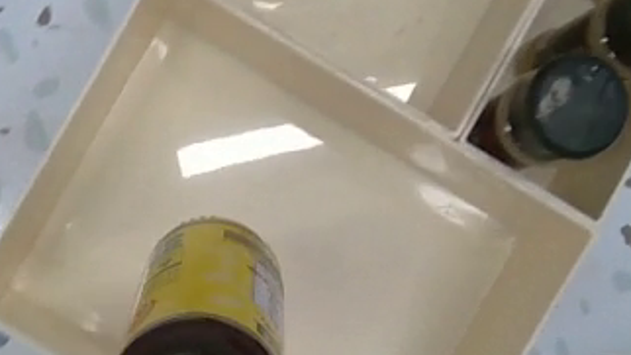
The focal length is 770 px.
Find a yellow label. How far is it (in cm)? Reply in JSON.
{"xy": [210, 267], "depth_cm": 17.8}
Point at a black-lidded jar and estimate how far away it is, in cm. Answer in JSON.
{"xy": [563, 110], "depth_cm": 29.4}
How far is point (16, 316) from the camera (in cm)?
34.6
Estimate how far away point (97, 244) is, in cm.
39.2
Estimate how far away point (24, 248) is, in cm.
37.7
